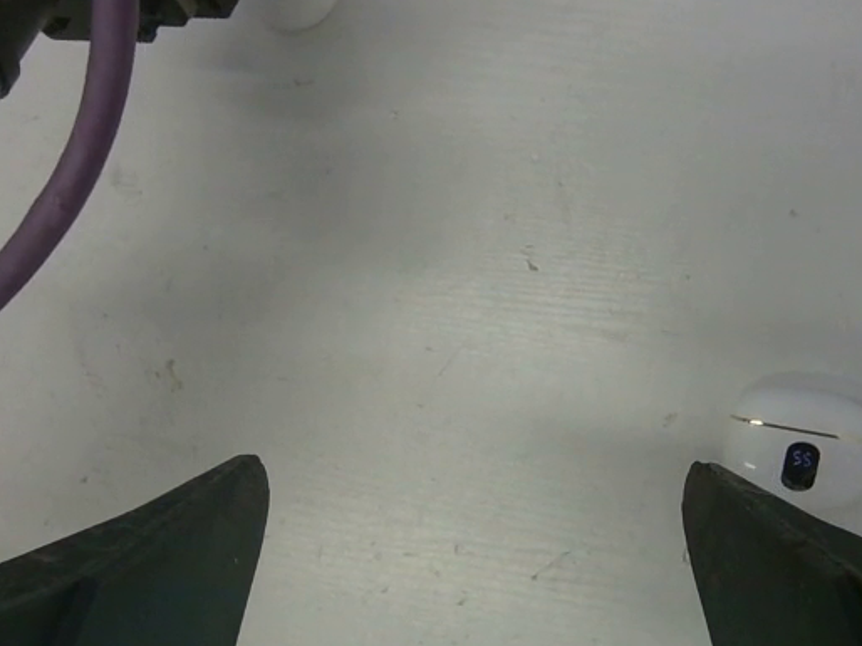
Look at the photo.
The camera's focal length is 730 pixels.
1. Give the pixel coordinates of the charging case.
[802, 433]
